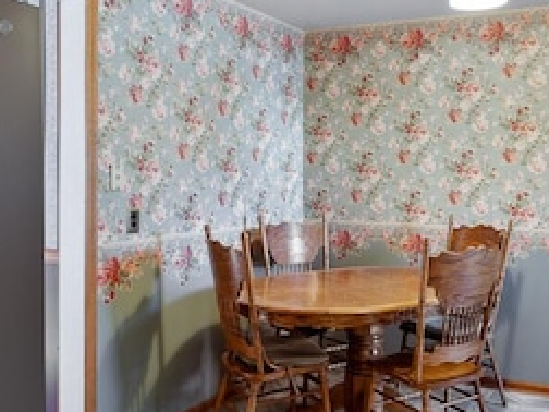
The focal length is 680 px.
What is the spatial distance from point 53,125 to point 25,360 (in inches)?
84.0

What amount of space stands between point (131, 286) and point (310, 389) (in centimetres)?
127

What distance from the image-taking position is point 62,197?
302cm

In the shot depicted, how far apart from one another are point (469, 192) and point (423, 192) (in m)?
0.29

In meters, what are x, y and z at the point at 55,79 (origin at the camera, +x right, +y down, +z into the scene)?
(-1.05, -0.62, 3.44)

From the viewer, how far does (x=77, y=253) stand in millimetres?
2989

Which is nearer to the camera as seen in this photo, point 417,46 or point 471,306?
point 471,306

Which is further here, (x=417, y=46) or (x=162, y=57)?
(x=417, y=46)

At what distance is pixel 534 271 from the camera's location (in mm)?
3801

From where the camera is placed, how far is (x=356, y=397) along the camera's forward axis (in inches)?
134

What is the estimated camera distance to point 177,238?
348 centimetres

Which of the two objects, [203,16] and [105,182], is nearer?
[105,182]

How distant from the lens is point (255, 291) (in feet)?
10.7

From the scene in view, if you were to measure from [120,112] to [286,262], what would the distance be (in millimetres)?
1324

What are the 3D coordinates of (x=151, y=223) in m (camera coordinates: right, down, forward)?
(-0.57, 0.08, 3.31)

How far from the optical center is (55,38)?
3.39 meters

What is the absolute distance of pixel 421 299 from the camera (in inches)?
106

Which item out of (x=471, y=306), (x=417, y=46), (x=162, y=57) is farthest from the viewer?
(x=417, y=46)

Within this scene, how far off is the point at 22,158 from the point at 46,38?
2199 millimetres

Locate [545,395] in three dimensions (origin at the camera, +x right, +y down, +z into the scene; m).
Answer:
(1.56, 1.09, 3.77)

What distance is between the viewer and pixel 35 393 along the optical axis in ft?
5.31

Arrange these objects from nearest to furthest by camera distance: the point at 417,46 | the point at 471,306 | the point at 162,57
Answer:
1. the point at 471,306
2. the point at 162,57
3. the point at 417,46

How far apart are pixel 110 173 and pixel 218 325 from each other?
119cm
